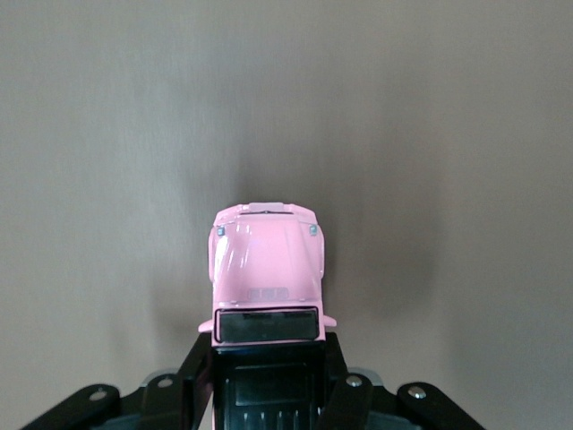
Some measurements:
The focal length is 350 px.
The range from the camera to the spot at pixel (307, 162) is 173 millimetres.
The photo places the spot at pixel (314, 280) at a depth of 147 millimetres.
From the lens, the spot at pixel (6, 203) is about 160 millimetres away.
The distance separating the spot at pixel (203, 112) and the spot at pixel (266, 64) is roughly 38 millimetres.
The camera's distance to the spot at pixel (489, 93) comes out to 181 millimetres.
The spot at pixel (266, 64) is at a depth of 167 millimetres.
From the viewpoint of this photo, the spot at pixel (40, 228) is 163 millimetres away.
